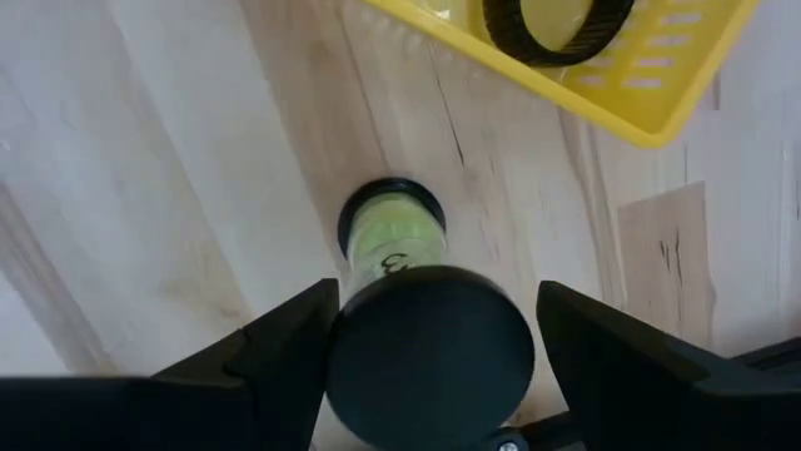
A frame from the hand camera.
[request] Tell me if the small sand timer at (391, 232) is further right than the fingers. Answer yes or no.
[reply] No.
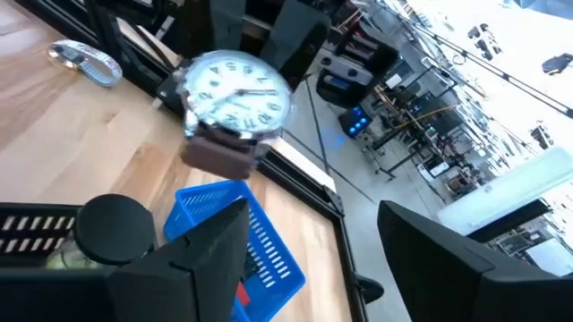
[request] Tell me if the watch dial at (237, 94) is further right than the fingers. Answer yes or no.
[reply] No.
